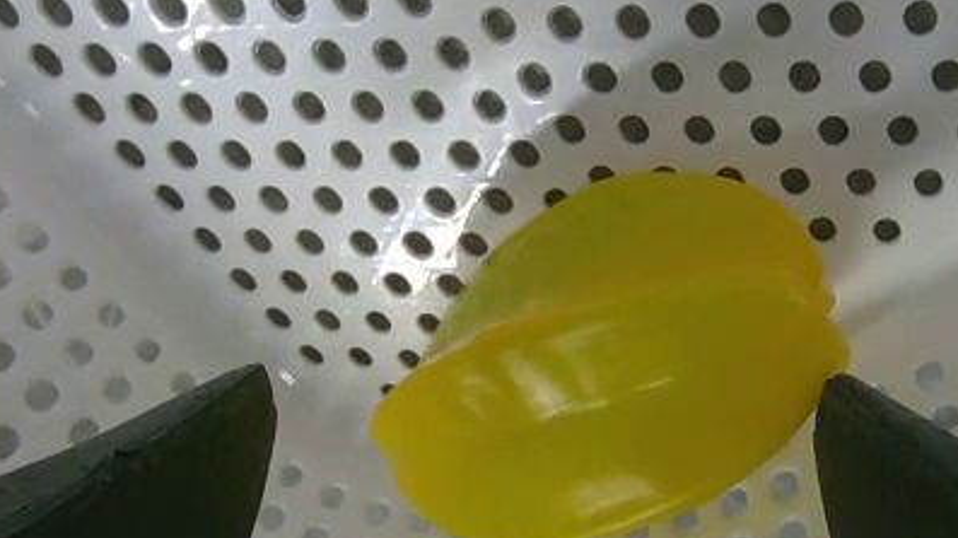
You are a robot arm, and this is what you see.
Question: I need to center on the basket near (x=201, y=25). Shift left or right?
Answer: Left.

